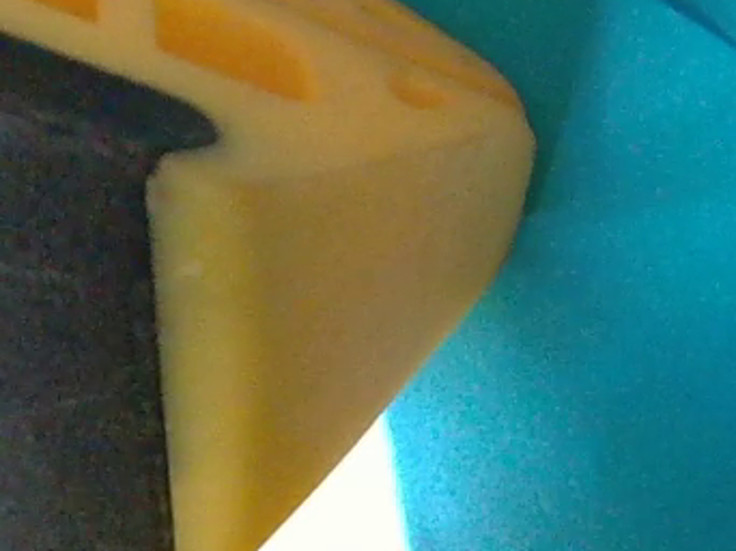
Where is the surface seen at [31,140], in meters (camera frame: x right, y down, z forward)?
(-0.014, -0.005, 0.035)

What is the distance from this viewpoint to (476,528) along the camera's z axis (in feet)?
0.268

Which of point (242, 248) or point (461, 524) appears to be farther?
point (461, 524)

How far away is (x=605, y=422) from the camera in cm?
7.2

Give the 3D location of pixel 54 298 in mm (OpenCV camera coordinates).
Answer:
(-15, 1, 40)

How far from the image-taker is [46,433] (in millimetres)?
45

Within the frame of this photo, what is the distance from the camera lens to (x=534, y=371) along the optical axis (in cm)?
7.6

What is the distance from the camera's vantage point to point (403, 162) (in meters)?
0.051

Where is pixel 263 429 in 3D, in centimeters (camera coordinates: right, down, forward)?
(-0.6, 0.9, 5.0)

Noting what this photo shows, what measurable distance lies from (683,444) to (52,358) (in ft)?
0.165

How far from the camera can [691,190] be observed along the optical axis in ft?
0.217

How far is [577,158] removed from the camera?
2.79 inches

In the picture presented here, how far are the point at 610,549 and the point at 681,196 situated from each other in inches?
1.23

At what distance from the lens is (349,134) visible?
0.161 feet

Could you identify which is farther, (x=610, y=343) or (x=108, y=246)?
(x=610, y=343)

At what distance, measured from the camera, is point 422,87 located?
62 millimetres

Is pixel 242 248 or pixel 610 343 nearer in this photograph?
pixel 242 248

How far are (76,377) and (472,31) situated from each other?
0.157 ft

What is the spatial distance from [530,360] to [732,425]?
1.8cm

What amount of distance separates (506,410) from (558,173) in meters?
0.022
